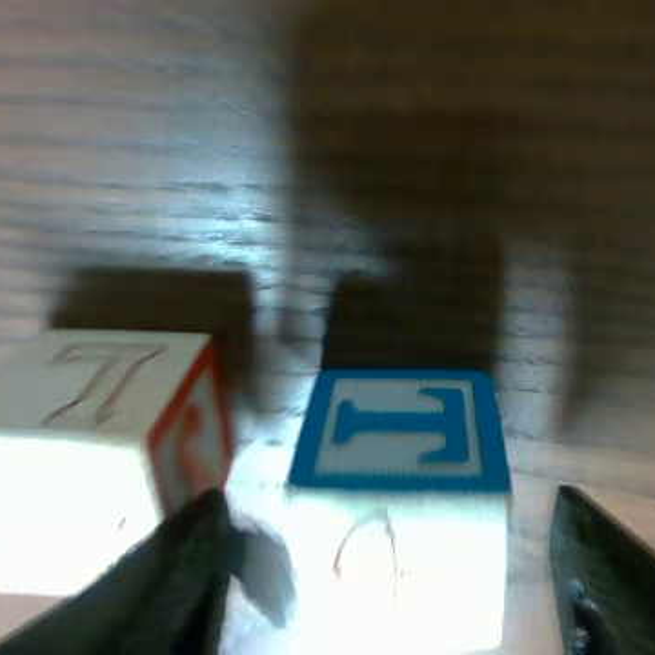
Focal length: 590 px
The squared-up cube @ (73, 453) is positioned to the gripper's left.
